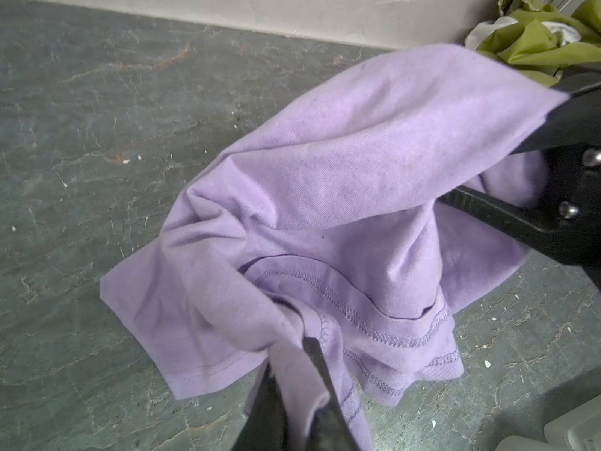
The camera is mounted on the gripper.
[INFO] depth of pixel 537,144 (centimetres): 9.7
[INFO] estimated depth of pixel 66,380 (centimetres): 19.8
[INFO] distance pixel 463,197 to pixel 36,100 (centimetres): 43.5
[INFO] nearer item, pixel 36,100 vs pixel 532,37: pixel 36,100
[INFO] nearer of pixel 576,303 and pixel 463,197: pixel 463,197
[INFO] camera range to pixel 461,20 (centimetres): 56.2
